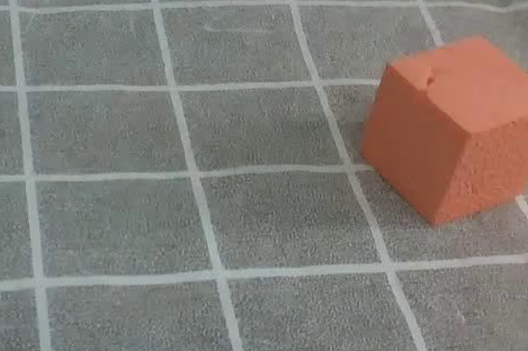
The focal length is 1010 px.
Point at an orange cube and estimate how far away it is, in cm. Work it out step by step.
Position in the image: (463, 125)
Opposite edges: (386, 68), (526, 188)
Span in the image = sqrt((526 - 386)**2 + (188 - 68)**2) = 184 px
Real span ~ 5.3 cm
Depth = focal length * real span / span in the image = 1010 * 5.3 / 184 = 29.1 cm
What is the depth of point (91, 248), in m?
0.275
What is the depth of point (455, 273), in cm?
28.2
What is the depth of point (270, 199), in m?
0.296
